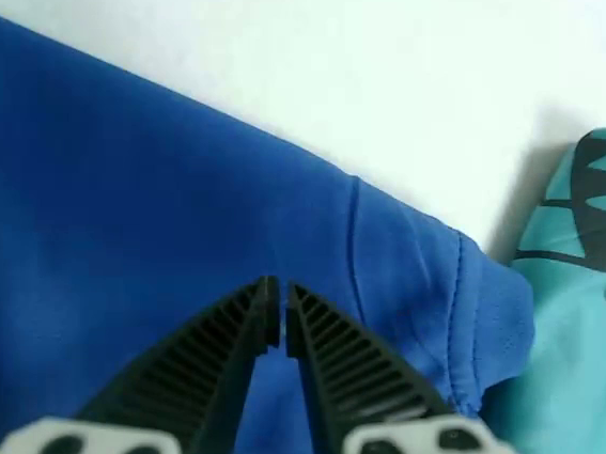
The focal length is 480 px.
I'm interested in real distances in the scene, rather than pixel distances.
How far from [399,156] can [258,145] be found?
0.172ft

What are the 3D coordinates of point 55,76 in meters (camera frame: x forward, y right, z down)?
(0.162, -0.083, -0.050)

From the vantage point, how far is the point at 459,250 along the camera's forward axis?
0.506 feet

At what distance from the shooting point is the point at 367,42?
180 millimetres

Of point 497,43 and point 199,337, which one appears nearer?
point 199,337

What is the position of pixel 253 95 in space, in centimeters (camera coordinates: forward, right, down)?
(17.3, -1.8, -4.7)

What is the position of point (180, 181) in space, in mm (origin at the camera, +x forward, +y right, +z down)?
(163, -41, -16)

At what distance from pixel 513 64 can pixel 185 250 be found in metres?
0.14

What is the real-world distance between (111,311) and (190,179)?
50mm

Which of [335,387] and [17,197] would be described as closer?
[335,387]

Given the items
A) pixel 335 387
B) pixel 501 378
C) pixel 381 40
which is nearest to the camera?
pixel 335 387

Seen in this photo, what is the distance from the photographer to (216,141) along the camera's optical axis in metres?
0.16

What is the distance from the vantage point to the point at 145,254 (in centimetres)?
16.0

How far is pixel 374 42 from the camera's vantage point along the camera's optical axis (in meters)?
0.18

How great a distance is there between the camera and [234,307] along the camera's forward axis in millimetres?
118

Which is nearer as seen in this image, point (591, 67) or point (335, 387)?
point (335, 387)

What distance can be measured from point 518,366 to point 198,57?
0.489 ft

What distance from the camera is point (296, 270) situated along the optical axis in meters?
0.16

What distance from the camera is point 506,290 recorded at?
15.6 centimetres

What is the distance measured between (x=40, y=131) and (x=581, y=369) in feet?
0.63

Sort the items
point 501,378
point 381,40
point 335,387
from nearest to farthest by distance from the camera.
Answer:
point 335,387 < point 501,378 < point 381,40

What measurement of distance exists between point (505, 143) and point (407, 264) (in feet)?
0.22

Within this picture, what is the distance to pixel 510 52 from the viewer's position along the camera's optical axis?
0.19 m
